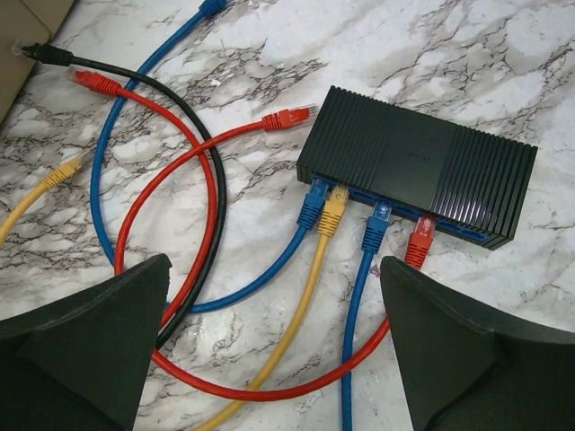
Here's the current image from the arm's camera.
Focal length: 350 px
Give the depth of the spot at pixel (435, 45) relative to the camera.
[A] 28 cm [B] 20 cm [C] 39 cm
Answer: A
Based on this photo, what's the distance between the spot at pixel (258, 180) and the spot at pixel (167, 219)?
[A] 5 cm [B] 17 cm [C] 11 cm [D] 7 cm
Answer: D
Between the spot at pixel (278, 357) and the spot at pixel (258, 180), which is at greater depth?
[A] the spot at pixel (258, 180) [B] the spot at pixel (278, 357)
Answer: A
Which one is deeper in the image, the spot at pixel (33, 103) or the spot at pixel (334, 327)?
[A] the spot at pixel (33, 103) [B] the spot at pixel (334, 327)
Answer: A
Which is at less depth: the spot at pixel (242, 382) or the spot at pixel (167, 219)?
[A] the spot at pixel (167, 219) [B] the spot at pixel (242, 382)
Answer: B
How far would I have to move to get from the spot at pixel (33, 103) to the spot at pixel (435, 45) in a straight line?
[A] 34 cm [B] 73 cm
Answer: A
